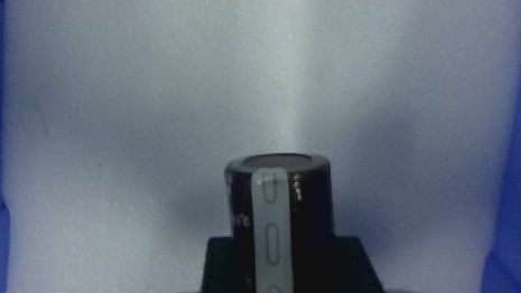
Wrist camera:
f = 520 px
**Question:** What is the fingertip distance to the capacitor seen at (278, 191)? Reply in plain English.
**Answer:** The gap between the jaw tips and the capacitor is about 3.8cm.

